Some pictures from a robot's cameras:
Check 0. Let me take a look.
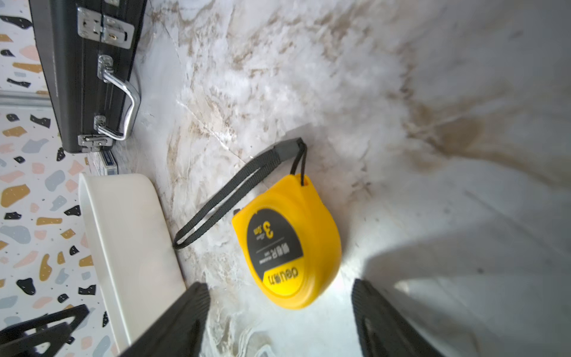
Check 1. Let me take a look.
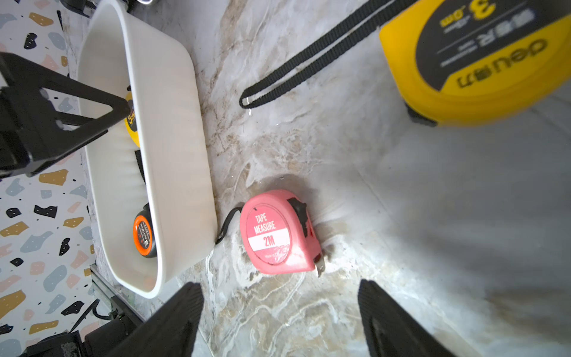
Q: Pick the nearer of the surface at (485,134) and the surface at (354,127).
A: The surface at (485,134)
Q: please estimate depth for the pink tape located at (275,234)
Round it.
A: 0.14 m
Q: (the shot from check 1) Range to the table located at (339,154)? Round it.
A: 0.13 m
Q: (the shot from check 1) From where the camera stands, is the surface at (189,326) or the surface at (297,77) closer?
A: The surface at (189,326)
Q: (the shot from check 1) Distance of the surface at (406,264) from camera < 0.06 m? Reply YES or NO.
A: NO
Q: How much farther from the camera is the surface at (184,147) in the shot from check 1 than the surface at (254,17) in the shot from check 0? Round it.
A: 0.06 m
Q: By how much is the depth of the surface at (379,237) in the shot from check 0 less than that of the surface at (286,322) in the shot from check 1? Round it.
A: 0.08 m
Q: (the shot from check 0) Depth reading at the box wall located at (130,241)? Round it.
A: 0.21 m
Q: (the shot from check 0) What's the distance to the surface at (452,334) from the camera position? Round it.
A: 0.08 m
